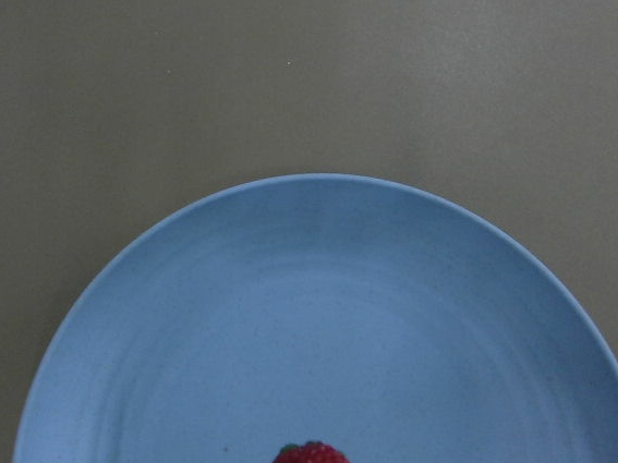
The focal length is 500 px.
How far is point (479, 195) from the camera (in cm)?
22.6
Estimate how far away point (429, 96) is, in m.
0.240
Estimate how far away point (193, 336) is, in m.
0.215
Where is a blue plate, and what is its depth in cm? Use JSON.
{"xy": [348, 312], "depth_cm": 21.4}
